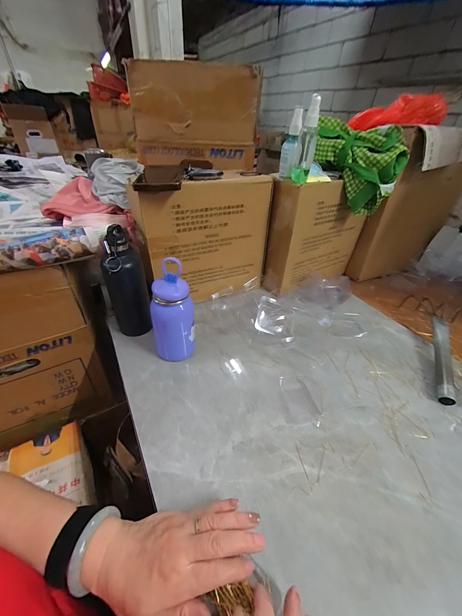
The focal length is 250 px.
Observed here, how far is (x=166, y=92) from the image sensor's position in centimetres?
58.0

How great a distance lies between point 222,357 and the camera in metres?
0.487

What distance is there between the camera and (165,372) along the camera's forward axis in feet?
1.474

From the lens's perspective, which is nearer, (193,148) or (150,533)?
(150,533)

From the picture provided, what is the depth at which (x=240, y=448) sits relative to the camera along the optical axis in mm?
354

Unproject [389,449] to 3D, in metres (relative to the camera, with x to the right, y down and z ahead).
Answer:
(0.232, 0.206, 0.362)

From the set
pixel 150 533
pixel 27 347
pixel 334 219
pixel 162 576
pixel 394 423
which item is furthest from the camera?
pixel 334 219

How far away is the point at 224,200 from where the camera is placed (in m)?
0.504

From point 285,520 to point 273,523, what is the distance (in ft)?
0.052

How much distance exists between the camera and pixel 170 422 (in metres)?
0.377

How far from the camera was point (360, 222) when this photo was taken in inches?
26.42

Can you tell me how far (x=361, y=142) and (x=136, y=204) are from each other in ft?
1.719

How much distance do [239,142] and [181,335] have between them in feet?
1.782

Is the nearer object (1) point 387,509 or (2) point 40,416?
(1) point 387,509

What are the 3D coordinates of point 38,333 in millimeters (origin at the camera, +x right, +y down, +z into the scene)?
(-399, 53, 514)

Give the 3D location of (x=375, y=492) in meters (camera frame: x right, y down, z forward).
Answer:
(0.185, 0.236, 0.317)

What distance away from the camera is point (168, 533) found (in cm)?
24.9

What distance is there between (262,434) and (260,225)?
0.434 meters

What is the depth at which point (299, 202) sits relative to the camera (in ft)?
1.670

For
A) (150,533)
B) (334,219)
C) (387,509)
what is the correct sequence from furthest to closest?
(334,219)
(387,509)
(150,533)

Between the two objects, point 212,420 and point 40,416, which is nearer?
point 212,420

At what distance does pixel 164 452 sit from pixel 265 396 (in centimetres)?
17.9

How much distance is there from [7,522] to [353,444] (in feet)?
1.386
